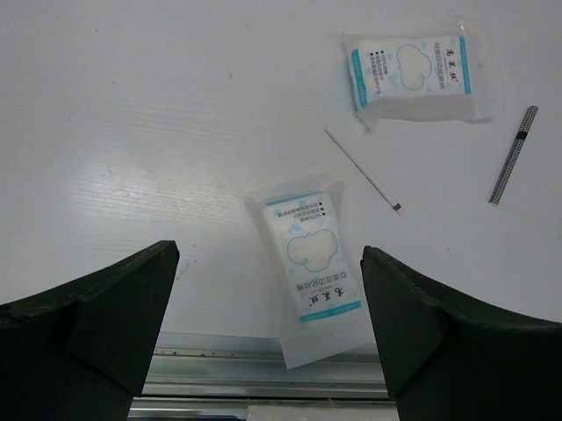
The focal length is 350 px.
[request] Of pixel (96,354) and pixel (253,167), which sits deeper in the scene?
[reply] The more distant is pixel (253,167).
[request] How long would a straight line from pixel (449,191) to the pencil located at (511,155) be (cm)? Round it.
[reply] Straight line: 9 cm.
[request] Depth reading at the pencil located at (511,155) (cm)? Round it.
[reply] 40 cm, roughly.
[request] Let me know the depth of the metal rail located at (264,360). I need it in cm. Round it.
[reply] About 37 cm.
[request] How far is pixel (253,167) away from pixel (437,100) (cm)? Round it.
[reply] It comes to 20 cm.
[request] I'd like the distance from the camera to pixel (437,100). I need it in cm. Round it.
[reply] It's about 35 cm away.
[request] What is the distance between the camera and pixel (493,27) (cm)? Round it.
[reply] The camera is 41 cm from pixel (493,27).
